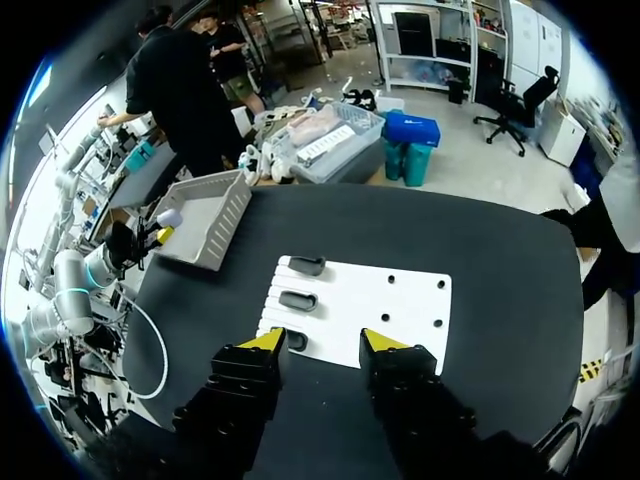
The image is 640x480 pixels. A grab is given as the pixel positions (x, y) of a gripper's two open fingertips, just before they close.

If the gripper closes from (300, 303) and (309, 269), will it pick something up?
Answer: No

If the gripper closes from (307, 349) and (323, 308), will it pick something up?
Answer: No

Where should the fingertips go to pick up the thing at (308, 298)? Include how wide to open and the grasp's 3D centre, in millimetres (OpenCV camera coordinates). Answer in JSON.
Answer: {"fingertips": [[298, 317], [306, 289]], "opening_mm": 48, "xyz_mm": [-35, 82, 324]}

